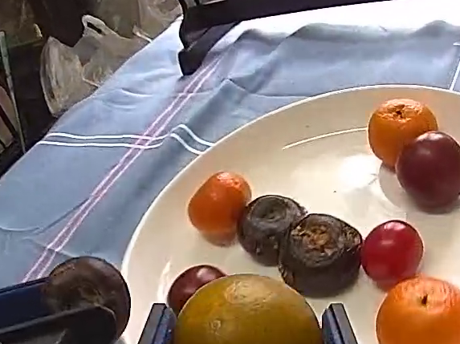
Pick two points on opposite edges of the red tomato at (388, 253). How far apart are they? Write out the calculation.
Real size: about 3.3 cm
Edge pixels: (362, 267), (420, 237)
Size in the image = sqrt((420 - 362)^2 + (267 - 237)^2) = 65 px
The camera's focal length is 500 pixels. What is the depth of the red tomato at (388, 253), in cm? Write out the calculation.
Depth = focal length * real size / size in the image = 500 * 3.3 / 65 = 25.4 cm
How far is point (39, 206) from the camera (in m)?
0.453
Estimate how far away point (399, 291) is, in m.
0.205
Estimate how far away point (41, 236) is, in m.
0.413
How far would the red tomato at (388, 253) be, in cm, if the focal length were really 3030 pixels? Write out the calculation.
Depth = focal length * real size / size in the image = 3030 * 3.3 / 65 = 153.8 cm
